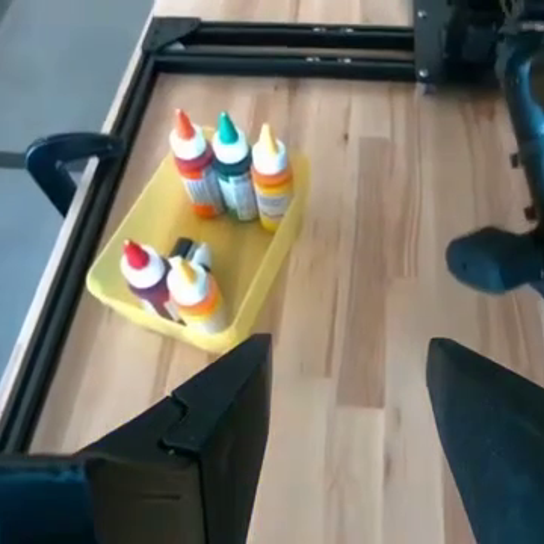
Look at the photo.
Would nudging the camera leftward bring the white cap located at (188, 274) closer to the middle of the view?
yes
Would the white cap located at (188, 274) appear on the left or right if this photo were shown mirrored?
right
